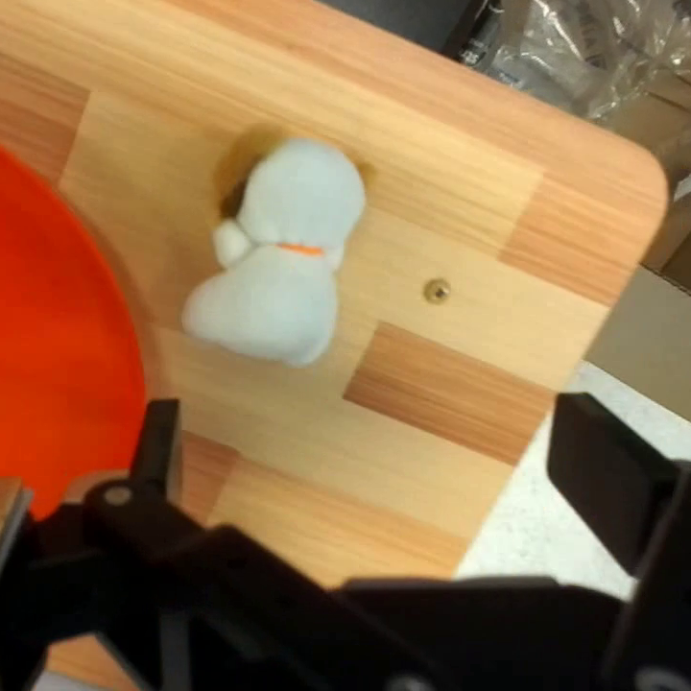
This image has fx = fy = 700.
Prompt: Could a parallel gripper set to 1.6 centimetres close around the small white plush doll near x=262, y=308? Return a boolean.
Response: False

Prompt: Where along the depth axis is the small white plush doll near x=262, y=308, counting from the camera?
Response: Approximately 19.8 centimetres.

